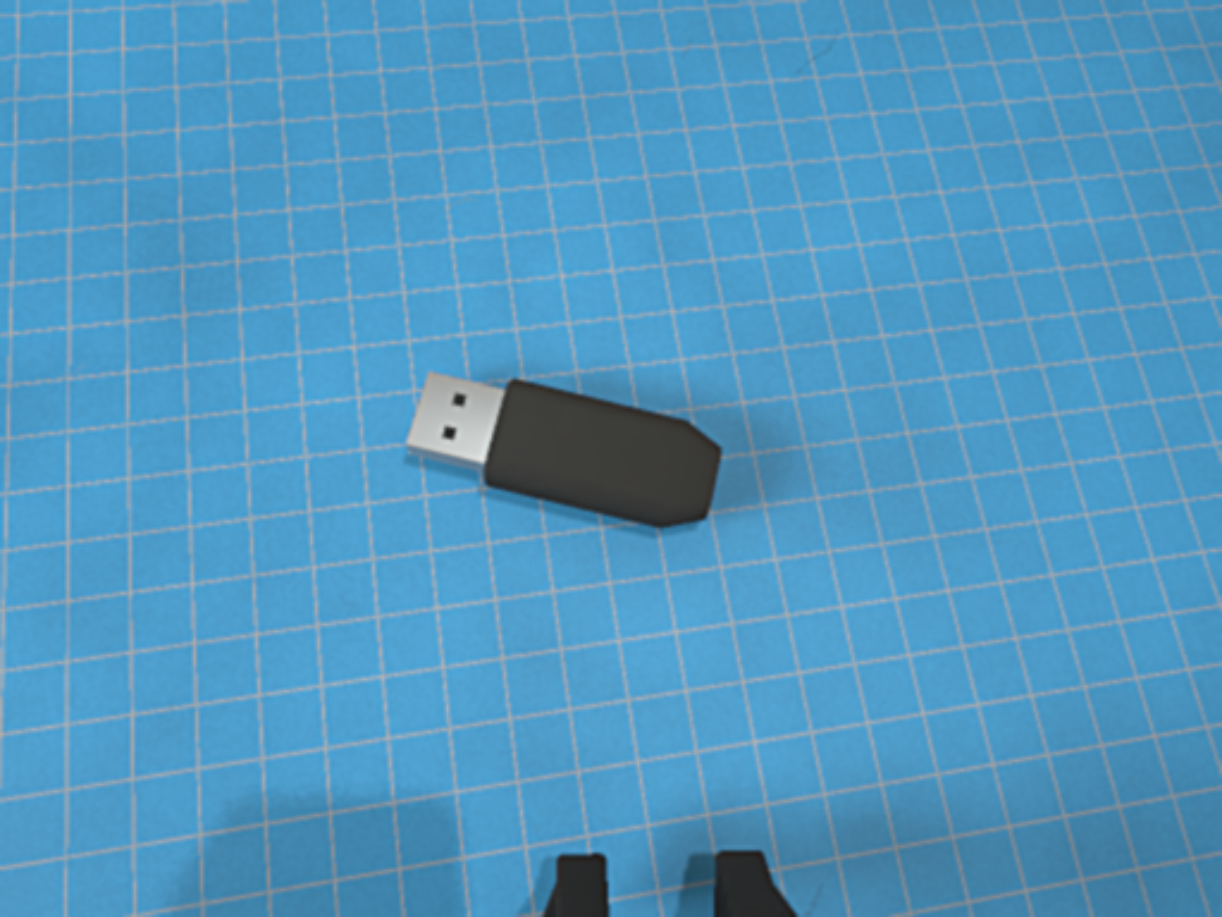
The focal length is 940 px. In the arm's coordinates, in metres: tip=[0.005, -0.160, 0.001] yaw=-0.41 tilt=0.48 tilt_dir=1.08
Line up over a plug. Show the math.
Plug: at (569, 450)
Where the gripper would land: (652, 880)
Offset right in the picture ≈ -0.011 m
Offset up in the picture ≈ 0.057 m
Picture right, in the arm's axes = (cos(yaw), sin(yaw)) = (cos(-0.41), sin(-0.41)) = (0.917, -0.399)
Picture up, in the arm's axes = (-sin(yaw), cos(yaw)) = (0.399, 0.917)
Move = offset right * picture right + offset up * picture up = -0.011 * (0.917, -0.399) + 0.057 * (0.399, 0.917) = (0.013, 0.057) m
New position = tip + move = (0.005, -0.160) + (0.013, 0.057) = (0.018, -0.103) m
Distance to move = sqrt(0.013^2 + 0.057^2) = 0.058 m
Lined up before the move (within 0.02 m)? 0.058 >= 0.02, so no
